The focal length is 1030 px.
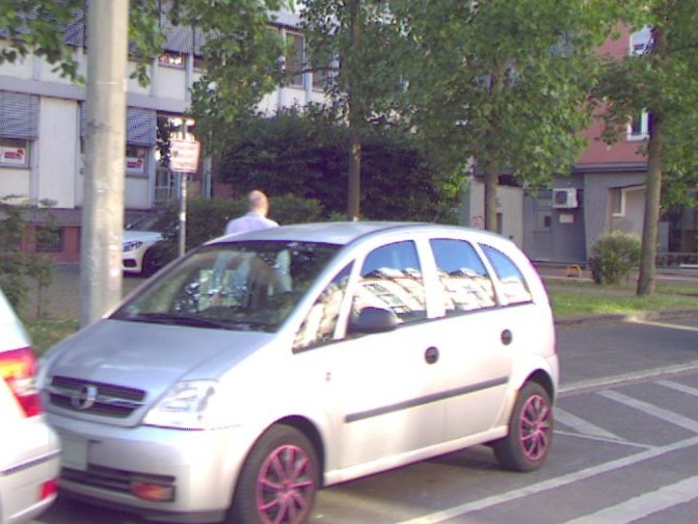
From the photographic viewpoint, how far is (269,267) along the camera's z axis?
7.27 meters

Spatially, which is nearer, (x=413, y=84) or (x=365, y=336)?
(x=365, y=336)

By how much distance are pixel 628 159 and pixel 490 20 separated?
2222cm

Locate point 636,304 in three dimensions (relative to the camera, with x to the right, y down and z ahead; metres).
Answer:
(5.03, 0.72, 20.37)

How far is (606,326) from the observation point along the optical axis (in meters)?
17.1

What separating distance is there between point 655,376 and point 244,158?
1591cm

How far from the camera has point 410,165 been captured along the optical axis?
27.2 meters

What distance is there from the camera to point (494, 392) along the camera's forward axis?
22.4 ft

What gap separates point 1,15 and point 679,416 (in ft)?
22.7

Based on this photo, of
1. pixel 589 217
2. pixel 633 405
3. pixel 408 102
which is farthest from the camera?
pixel 589 217

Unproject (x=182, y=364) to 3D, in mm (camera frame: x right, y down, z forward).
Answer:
(-825, 491, 5089)

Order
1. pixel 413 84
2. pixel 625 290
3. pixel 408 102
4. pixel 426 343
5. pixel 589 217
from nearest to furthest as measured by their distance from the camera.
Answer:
pixel 426 343
pixel 413 84
pixel 408 102
pixel 625 290
pixel 589 217

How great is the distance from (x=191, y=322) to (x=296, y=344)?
60 cm

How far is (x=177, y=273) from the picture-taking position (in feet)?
21.4

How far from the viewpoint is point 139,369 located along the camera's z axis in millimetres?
5145

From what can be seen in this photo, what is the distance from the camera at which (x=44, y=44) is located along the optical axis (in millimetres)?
9815

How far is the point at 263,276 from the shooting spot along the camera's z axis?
726 centimetres

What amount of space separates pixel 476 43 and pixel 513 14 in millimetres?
983

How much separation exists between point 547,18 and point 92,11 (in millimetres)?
8280

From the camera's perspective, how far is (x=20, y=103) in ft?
86.2

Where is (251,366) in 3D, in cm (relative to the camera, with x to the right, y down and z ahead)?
(-48, 50, 511)

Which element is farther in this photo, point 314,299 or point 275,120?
point 275,120

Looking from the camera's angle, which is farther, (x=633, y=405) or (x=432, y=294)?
(x=633, y=405)
